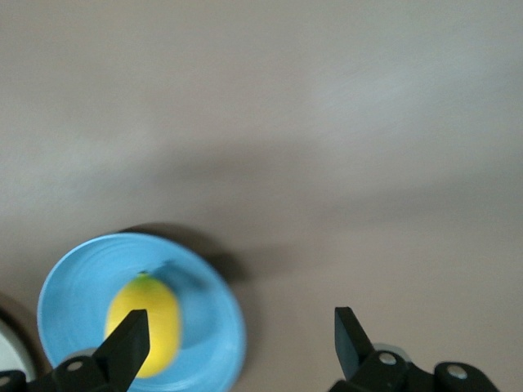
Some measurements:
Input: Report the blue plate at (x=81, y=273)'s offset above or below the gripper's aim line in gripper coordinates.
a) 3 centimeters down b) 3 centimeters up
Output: a) 3 centimeters down
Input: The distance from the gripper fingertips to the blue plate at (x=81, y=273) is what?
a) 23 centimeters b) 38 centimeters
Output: a) 23 centimeters
